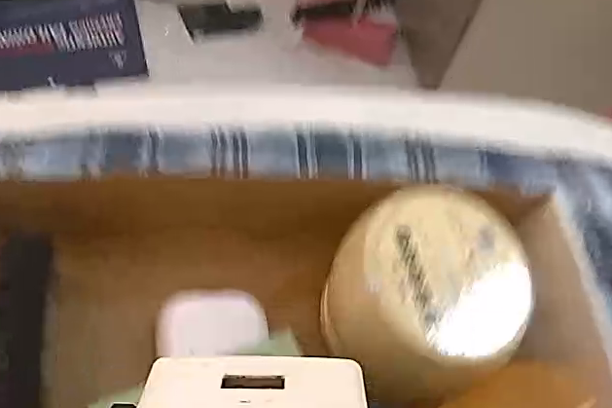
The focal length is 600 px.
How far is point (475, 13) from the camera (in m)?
1.145
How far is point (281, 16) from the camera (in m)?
1.499
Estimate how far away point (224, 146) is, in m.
0.273
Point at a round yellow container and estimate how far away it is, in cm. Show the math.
Position in the image: (429, 295)
Endpoints: (372, 207), (476, 378)
Size in the image = sqrt((476 - 372)^2 + (378 - 207)^2) = 200 px
True size: about 6.6 cm
Distance from the camera = focal length * true size / size in the image = 600 * 6.6 / 200 = 19.8 cm
